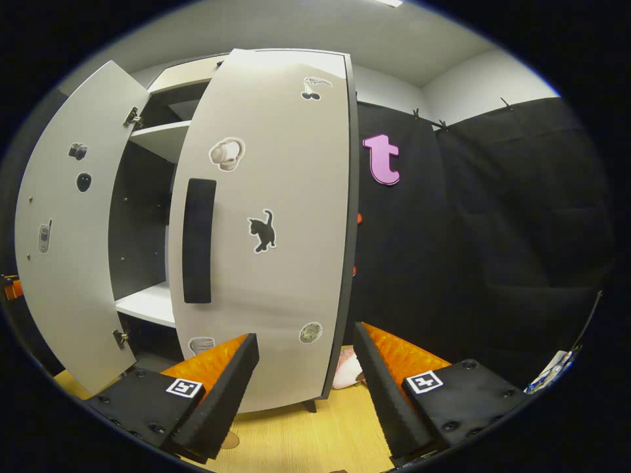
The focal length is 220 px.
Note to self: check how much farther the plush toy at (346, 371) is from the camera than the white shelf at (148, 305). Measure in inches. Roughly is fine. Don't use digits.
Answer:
eight inches
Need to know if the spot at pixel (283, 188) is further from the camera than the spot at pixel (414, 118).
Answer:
no
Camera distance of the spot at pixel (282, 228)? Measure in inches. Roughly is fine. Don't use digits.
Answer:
twelve inches
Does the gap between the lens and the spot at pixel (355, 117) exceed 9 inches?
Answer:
yes
